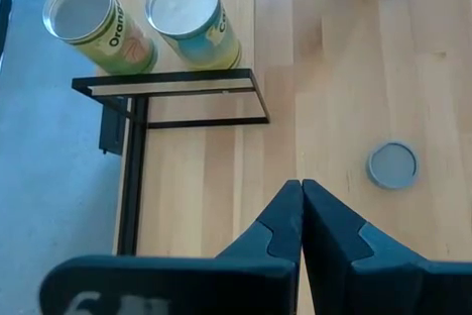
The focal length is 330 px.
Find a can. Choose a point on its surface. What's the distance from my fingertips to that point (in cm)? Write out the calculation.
Where the fingertips would meet: pixel (298, 193), depth ≈ 11.0 cm
Can: pixel (87, 18), depth ≈ 30.2 cm
Ahead = object depth - fingertip depth = 30.2 - 11.0 = 19.2 cm
Right of the fingertips ≈ -17.9 cm
Down from the fingertips ≈ -12.9 cm
Distance = √(ahead² + right² + down²) = √(19.2² + (-17.9)² + (-12.9)²) = 29.2 cm
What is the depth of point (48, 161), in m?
1.461
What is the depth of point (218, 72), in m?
0.342
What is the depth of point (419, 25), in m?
0.518
